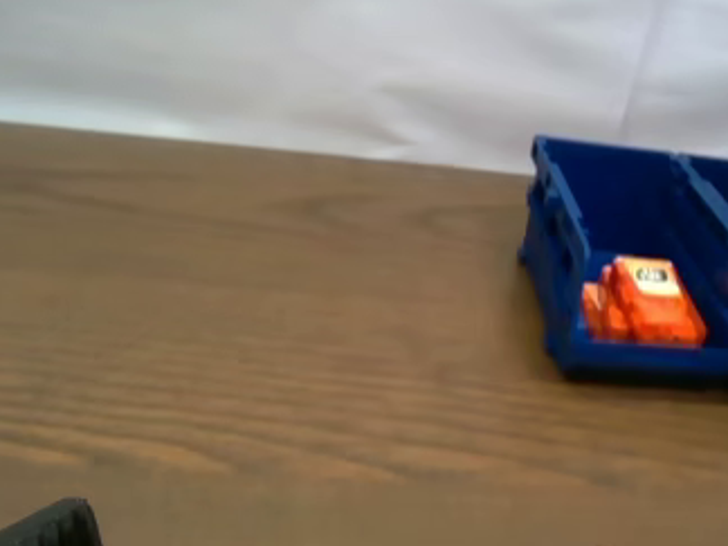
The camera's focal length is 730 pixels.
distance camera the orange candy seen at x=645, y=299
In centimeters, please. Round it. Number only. 38
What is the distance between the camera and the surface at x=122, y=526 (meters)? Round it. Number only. 0.29
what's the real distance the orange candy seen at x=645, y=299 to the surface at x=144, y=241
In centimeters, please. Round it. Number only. 30
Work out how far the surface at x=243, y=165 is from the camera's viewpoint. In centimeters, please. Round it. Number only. 58
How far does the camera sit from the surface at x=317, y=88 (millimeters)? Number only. 578
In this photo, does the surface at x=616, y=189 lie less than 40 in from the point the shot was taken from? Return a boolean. true
